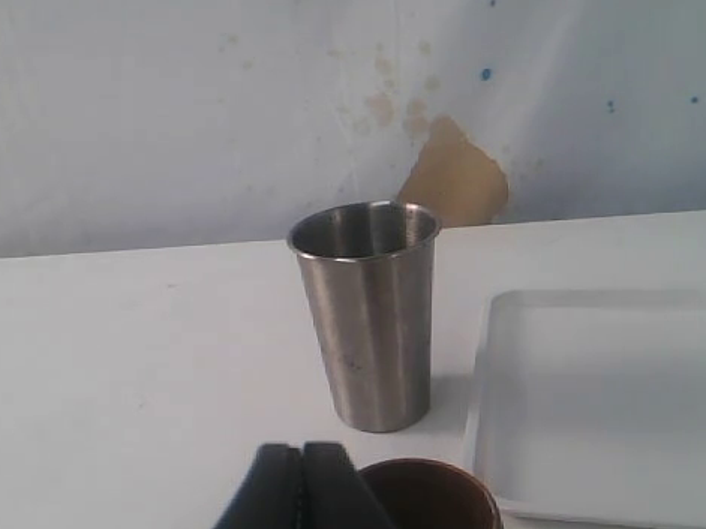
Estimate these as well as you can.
Operator: For the squat brown cup and the steel tumbler, whose distance to the camera is larger?
(A) the squat brown cup
(B) the steel tumbler
Robot: B
Operator: I'm wondering whether the steel tumbler is less wide than 0.089 metres.
(A) No
(B) Yes
Robot: B
Operator: Distance of the white tray from the lens?
(A) 0.107 metres
(B) 0.211 metres
(C) 0.827 metres
(D) 0.418 metres
Robot: D
Operator: How long is the steel tumbler, measured along its longest visible side?
(A) 0.136 metres
(B) 0.226 metres
(C) 0.374 metres
(D) 0.621 metres
Robot: A
